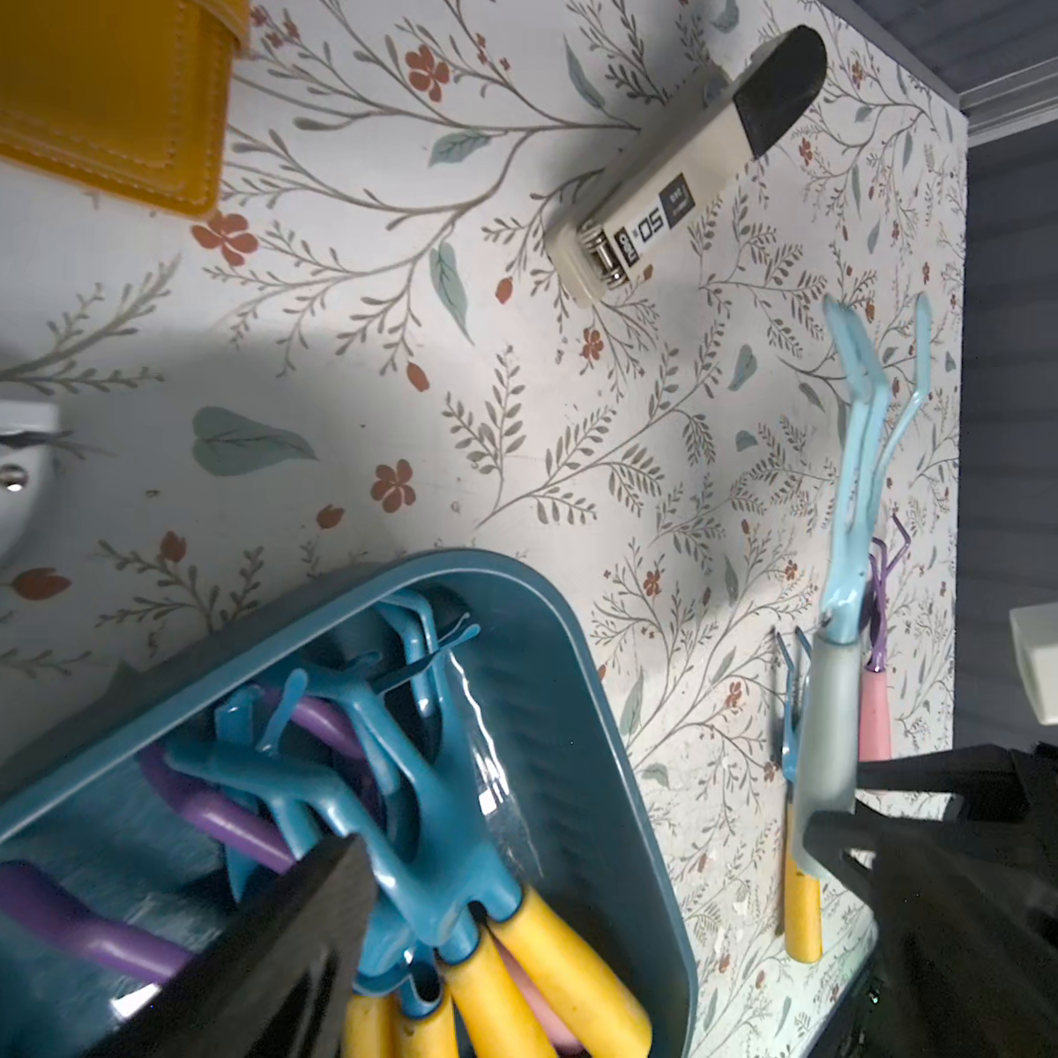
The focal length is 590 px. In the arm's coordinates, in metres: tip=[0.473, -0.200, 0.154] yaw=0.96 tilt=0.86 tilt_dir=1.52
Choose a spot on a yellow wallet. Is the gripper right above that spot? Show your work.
Yellow wallet: at (76, 85)
Where the gripper would land: (363, 705)
Error right in the picture ~ -0.055 m
Error up in the picture ~ 0.137 m
Picture right, in the arm's axes = (cos(yaw), sin(yaw)) = (cos(0.96), sin(0.96)) = (0.574, 0.819)
Picture up, in the arm's axes = (-sin(yaw), cos(yaw)) = (-0.819, 0.574)
Move = error right * picture right + error up * picture up = -0.055 * (0.574, 0.819) + 0.137 * (-0.819, 0.574) = (-0.144, 0.034) m
New position = tip + move = (0.473, -0.200) + (-0.144, 0.034) = (0.329, -0.166) m
Distance to move = sqrt((-0.144)**2 + 0.034**2) = 0.148 m
Lined up (within 0.02 m)? 0.148 >= 0.02, so no
